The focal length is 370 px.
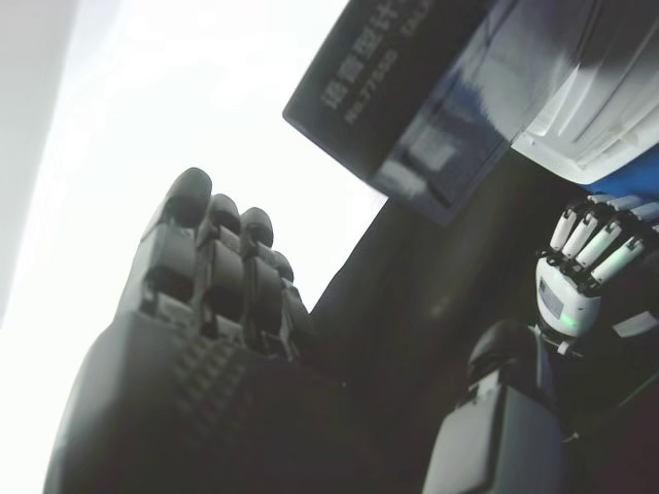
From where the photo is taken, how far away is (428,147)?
11.0 cm

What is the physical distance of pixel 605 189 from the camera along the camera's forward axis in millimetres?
363

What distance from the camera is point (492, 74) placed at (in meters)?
0.108

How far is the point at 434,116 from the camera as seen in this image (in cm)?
9.8

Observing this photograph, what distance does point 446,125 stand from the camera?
10.8 cm

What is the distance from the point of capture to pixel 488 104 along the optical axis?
0.125m

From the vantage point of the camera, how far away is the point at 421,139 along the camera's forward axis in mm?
102
